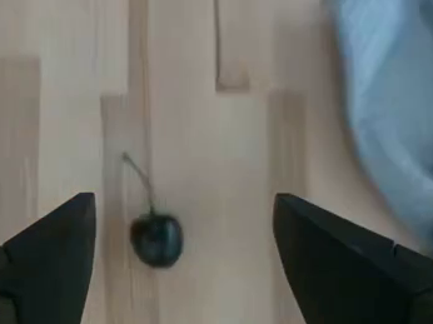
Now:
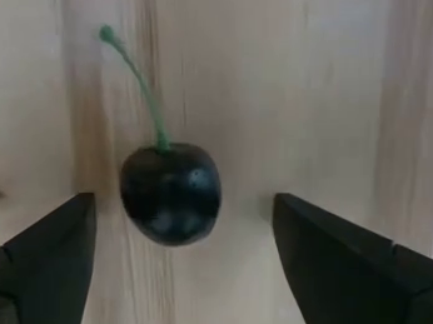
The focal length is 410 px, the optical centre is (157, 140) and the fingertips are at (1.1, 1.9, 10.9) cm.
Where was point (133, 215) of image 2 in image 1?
[134, 248]
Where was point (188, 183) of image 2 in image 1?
[168, 230]
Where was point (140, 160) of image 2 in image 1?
[140, 219]
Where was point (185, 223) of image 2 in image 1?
[166, 254]
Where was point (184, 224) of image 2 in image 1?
[165, 255]
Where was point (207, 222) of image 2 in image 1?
[178, 254]
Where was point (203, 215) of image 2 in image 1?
[176, 250]
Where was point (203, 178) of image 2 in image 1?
[176, 229]
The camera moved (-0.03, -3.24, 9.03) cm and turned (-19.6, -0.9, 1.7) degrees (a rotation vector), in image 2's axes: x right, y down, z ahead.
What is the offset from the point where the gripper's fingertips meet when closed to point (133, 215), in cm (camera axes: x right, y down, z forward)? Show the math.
Match in image 1: (134, 248)
Lens distortion: small
Corrected for the turn = (134, 248) rotated by (19.6, 0.9, -1.7) degrees = (142, 106)
Shift in y = 106 - 215 = -109 px
Pixels from centre = 106 - 140 = -34 px
Depth = (focal length * move down - pixels from centre * move ahead) / shift = (410 * (-3.24) - (-34) * 9.03) / (-109) = (-1328.4 - (-307.02)) / (-109) = -1021.38 / (-109) = 9.4 cm
Right of the camera = (x - centre x) * depth / focal length = (133 - 157) * 9.4 / 410 = -0.6 cm
Down from the camera = (y - centre y) * depth / focal length = (215 - 140) * 9.4 / 410 = 1.7 cm
Offset = (right, down, depth) - fingertips = (-0.6, 1.7, 9.4) - (1.1, 1.9, 10.9) = (-1.7, -0.2, -1.5) cm
Between the fingers? yes
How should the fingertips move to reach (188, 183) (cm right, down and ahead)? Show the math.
Match in image 1: (168, 230)
Lens distortion: small
Corrected for the turn = (168, 230) rotated by (19.6, 0.9, -1.7) degrees = (175, 88)
Shift in y = 88 - 183 = -95 px
Pixels from centre = 88 - 140 = -52 px
Depth = (focal length * move down - pixels from centre * move ahead) / shift = (410 * (-3.24) - (-52) * 9.03) / (-95) = (-1328.4 - (-469.56)) / (-95) = -858.84 / (-95) = 9.0 cm
Right of the camera = (x - centre x) * depth / focal length = (188 - 157) * 9.0 / 410 = 0.7 cm
Down from the camera = (y - centre y) * depth / focal length = (183 - 140) * 9.0 / 410 = 0.9 cm
Offset = (right, down, depth) - fingertips = (0.7, 0.9, 9.0) - (1.1, 1.9, 10.9) = (-0.4, -1.0, -1.9) cm
Between the fingers? maybe
